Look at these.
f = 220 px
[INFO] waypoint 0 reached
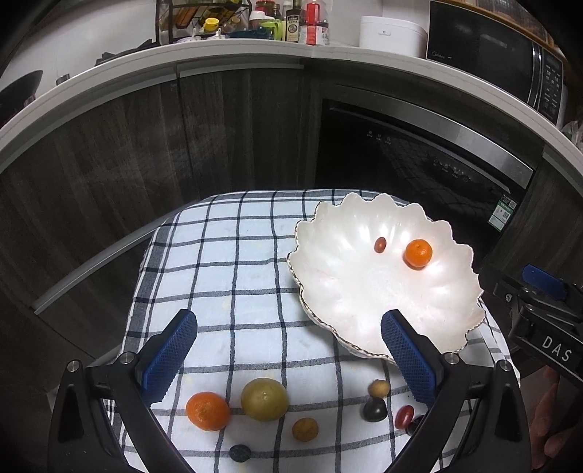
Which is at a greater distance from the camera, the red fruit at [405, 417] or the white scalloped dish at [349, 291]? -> Farther: the white scalloped dish
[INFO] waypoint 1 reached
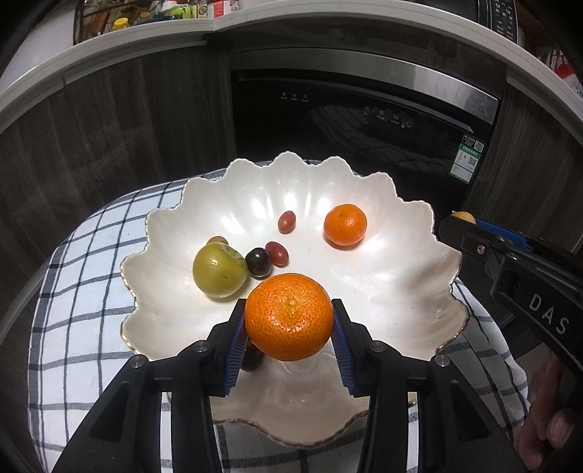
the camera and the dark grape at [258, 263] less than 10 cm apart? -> No.
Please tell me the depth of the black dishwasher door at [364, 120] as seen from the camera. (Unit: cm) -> 35.8 cm from the camera.
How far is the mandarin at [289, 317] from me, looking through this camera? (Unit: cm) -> The mandarin at [289, 317] sits about 9.3 cm away.
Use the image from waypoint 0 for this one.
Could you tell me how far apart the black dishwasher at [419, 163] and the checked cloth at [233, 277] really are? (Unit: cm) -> roughly 49.1 cm
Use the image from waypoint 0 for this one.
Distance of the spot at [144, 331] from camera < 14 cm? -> No.
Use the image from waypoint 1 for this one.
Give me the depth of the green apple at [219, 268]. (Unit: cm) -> It's roughly 17.2 cm from the lens.
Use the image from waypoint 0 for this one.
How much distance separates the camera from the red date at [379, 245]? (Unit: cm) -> The camera is 34.4 cm from the red date at [379, 245].
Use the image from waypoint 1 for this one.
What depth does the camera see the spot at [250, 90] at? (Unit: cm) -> Somewhere near 44.4 cm.
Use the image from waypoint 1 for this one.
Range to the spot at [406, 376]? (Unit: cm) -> The camera is 5.7 cm from the spot at [406, 376].
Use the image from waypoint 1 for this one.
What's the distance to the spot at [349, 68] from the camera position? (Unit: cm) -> 29.5 cm.
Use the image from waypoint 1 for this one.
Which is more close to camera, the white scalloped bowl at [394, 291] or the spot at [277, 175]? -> The white scalloped bowl at [394, 291], it seems.
